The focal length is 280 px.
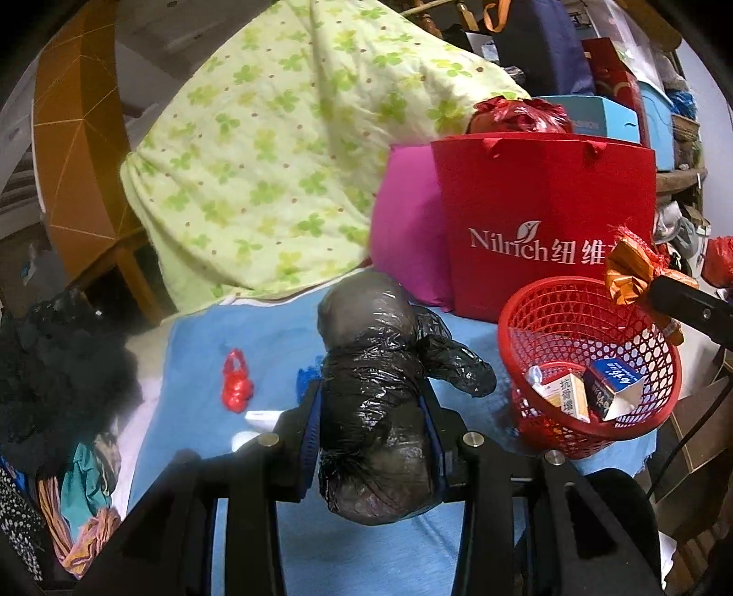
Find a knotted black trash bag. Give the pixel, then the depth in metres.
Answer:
(376, 404), 0.094 metres

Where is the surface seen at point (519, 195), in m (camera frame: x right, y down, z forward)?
(0.195, -0.151, 0.296)

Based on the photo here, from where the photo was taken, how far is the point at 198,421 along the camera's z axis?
474mm

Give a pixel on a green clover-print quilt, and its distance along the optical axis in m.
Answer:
[284,151], 0.904 m

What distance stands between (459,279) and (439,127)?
1.434 ft

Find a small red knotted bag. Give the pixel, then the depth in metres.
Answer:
(236, 383), 0.477 metres

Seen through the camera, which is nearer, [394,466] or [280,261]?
[394,466]

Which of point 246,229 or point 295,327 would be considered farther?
point 246,229

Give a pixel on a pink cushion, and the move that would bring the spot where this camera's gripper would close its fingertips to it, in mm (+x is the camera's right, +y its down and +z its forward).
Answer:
(403, 248), offset (80, -174, 444)

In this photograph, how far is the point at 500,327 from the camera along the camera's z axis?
27.3 cm

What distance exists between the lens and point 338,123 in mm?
788

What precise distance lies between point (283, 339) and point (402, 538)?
0.504 m

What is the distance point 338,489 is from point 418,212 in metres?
0.534

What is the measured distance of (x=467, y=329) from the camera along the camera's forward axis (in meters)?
0.494

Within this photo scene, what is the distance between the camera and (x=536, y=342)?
13.68 inches

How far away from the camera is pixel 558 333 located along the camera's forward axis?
0.342 meters

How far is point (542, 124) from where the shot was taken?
34.8 centimetres

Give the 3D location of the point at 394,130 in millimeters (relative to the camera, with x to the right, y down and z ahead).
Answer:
(84, -532, 686)

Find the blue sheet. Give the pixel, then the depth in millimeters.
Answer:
[275,339], 649 millimeters

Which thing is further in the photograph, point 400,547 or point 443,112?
point 443,112

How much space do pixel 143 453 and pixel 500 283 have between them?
0.784 meters

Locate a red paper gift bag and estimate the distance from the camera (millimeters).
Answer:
(545, 216), 289 millimeters

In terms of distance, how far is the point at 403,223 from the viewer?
0.569m
